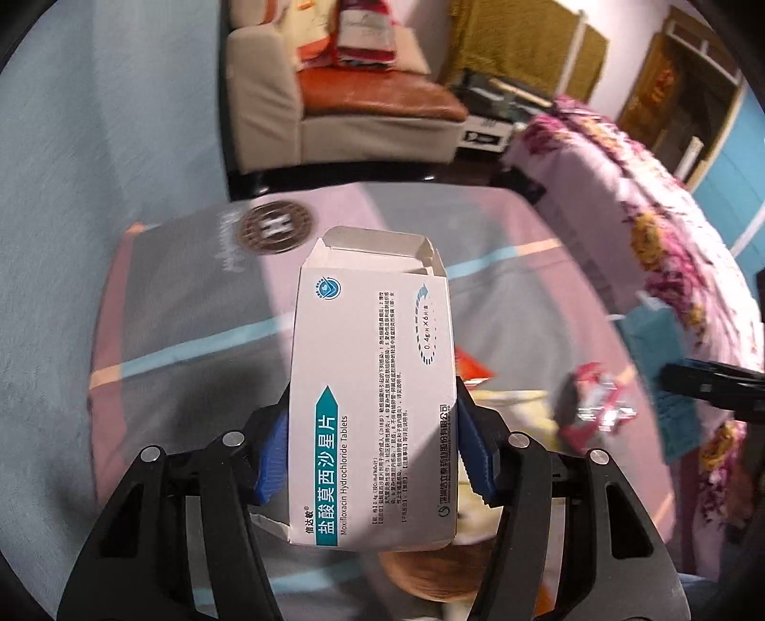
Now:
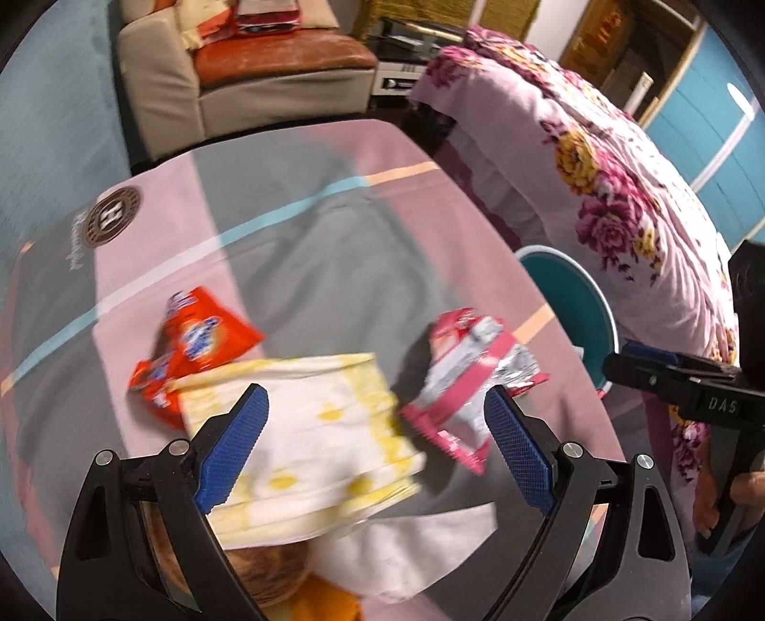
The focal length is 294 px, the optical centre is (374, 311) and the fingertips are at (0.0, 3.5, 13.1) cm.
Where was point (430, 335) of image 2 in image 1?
[573, 380]
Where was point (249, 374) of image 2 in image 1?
[481, 401]
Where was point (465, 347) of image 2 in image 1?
[598, 390]
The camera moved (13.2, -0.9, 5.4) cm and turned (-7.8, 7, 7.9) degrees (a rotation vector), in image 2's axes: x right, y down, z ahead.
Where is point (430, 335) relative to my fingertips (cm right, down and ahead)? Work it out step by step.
Same point in image 1: (573, 380)
Lens distortion: too large to triangulate
Depth by eye ≈ 21.8 cm
Right of the camera = (x - centre x) × depth / focal length = (430 - 374) × 21.8 / 294 = 4.2 cm
Down from the camera = (y - centre y) × depth / focal length = (335 - 311) × 21.8 / 294 = 1.8 cm
From the fingertips = (right, down, depth) - fingertips = (4.2, 1.8, 21.8) - (0.0, 3.5, 13.1) = (4.2, -1.7, 8.7) cm
Is that point where the fingertips would close? no
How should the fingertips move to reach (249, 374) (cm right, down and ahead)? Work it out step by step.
Same point in image 1: (481, 401)
Lens distortion: too large to triangulate
Depth by eye ≈ 15.8 cm
Right of the camera ≈ -7.2 cm
Down from the camera ≈ 3.7 cm
From the fingertips = (right, down, depth) - fingertips = (-7.2, 3.7, 15.8) - (0.0, 3.5, 13.1) = (-7.2, 0.2, 2.7) cm
Is that point where the fingertips would close? no
